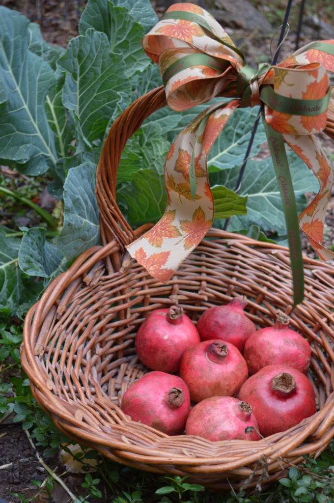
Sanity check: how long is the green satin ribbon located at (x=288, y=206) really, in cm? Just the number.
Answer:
20.7
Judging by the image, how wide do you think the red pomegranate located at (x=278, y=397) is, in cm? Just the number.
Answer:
8.5
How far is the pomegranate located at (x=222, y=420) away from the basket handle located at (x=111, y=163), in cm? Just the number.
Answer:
32.5
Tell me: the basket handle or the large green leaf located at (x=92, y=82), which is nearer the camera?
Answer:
basket handle
